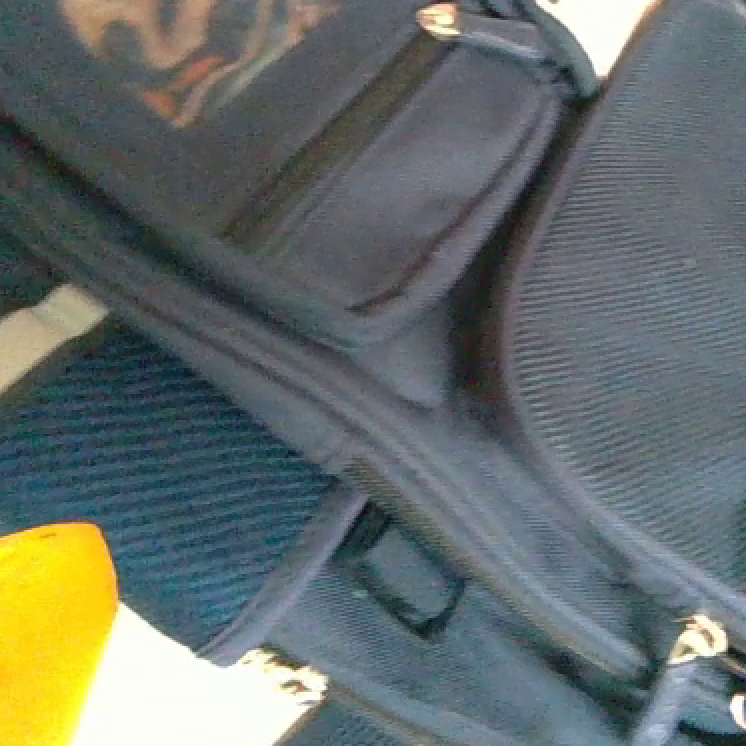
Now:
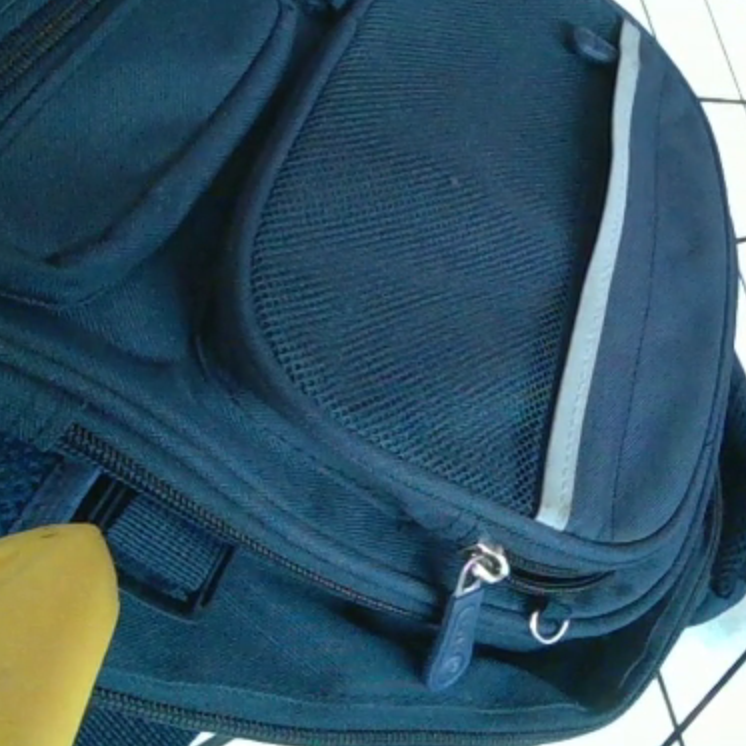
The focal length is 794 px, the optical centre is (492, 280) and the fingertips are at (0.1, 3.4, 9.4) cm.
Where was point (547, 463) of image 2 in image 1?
out of view
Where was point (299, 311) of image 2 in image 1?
[551, 373]
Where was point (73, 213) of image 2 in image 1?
[371, 269]
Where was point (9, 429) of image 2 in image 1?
[307, 452]
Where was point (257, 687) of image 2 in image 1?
[475, 718]
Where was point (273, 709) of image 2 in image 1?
[486, 742]
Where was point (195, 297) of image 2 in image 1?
[458, 352]
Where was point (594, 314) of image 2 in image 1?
out of view
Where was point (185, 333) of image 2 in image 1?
[447, 383]
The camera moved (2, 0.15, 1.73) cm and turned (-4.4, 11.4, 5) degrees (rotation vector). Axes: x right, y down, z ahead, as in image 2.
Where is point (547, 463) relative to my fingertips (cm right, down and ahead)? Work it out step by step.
In image 1: out of view, so can't triangulate
Depth by eye ≈ 20.6 cm
Right of the camera = (x - centre x) · depth / focal length = (547 - 492) · 20.6 / 794 = 1.4 cm
Down from the camera = (y - centre y) · depth / focal length = (463 - 280) · 20.6 / 794 = 4.7 cm
Offset = (right, down, depth) - fingertips = (1.4, 4.7, 20.6) - (0.1, 3.4, 9.4) = (1.3, 1.3, 11.2) cm
If I closed now, would that point be between the fingertips? no
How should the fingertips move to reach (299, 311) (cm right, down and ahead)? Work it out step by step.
In image 1: (551, 373)
Lens distortion: small
With the camera's turn undone = (551, 373) rotated by (4.4, -11.4, -5) degrees = (398, 313)
Disparity in x = 398 - 299 = 99 px
Pixels from centre = 398 - 492 = -94 px
Depth = (focal length · move right - pixels from centre · move ahead) / disparity = (794 · 2 - (-94) · 1.73) / 99 = (1588 - (-162.62)) / 99 = 1750.62 / 99 = 17.7 cm
Right of the camera = (x - centre x) · depth / focal length = (299 - 492) · 17.7 / 794 = -4.3 cm
Down from the camera = (y - centre y) · depth / focal length = (311 - 280) · 17.7 / 794 = 0.7 cm
Offset = (right, down, depth) - fingertips = (-4.3, 0.7, 17.7) - (0.1, 3.4, 9.4) = (-4.4, -2.7, 8.3) cm
If I closed now, would that point be between the fingertips? no
